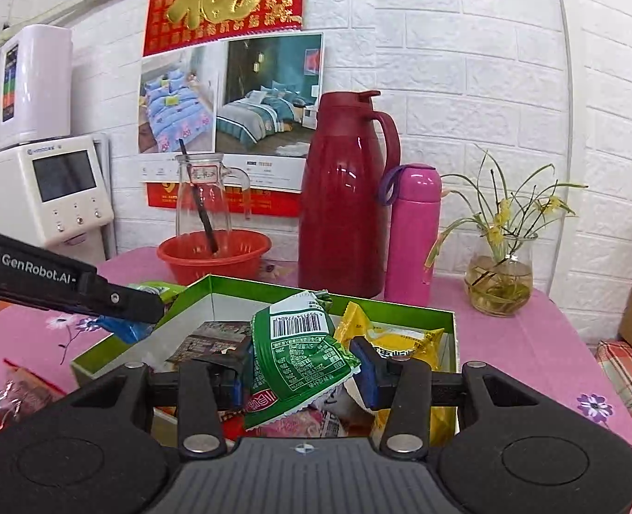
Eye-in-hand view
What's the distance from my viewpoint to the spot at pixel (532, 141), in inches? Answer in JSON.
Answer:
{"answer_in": 18.6}
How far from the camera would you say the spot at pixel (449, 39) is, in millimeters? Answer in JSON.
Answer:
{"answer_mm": 458}
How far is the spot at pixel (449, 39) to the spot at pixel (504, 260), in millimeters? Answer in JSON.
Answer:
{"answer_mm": 366}
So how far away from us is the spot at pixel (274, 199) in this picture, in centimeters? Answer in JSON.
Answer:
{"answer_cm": 60.7}
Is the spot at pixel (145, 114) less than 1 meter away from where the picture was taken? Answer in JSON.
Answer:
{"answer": true}
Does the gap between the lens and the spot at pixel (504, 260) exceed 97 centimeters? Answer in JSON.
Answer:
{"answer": false}
